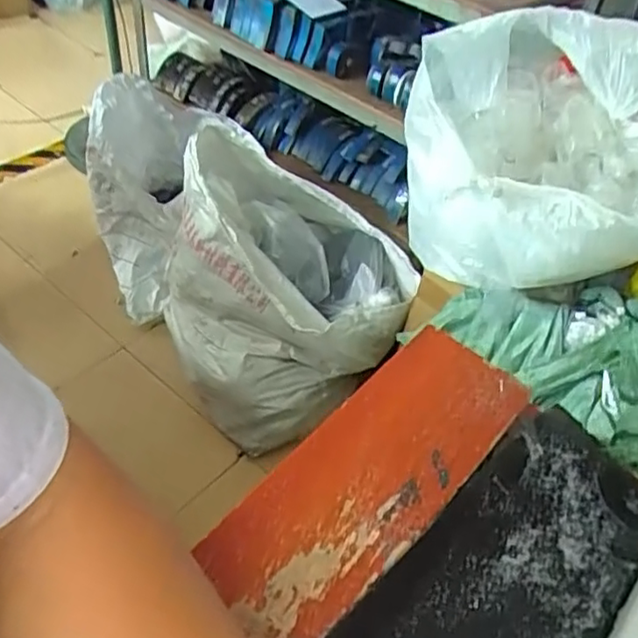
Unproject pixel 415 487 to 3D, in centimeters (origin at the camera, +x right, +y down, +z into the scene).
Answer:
(7.2, 12.6, 47.0)

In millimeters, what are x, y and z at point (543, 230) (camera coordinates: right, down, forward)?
(359, -142, 1006)

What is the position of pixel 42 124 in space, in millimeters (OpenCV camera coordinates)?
(-871, -614, 1987)

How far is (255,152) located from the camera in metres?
1.389

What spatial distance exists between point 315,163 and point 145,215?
1.466 feet

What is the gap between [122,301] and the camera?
1756 millimetres

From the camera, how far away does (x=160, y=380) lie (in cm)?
167.7

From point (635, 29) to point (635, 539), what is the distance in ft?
2.663

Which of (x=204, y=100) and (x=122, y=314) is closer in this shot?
(x=204, y=100)

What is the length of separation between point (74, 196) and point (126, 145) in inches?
23.53

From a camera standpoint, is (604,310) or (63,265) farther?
(63,265)

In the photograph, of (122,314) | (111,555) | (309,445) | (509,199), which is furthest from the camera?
(122,314)

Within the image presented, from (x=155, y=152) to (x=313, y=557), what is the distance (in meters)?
1.464

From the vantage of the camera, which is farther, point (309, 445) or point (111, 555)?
point (309, 445)

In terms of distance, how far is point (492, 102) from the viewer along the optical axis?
958 mm

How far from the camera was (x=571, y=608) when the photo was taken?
43.7 centimetres

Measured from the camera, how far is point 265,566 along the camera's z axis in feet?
1.375

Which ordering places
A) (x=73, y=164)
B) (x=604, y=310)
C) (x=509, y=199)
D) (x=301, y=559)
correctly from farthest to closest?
(x=73, y=164)
(x=604, y=310)
(x=509, y=199)
(x=301, y=559)

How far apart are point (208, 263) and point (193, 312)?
16.1cm

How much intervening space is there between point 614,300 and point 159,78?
3.918 ft

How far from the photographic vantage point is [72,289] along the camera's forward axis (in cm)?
181.9

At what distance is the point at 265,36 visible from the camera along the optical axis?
1.251 m

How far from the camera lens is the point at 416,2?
983 millimetres
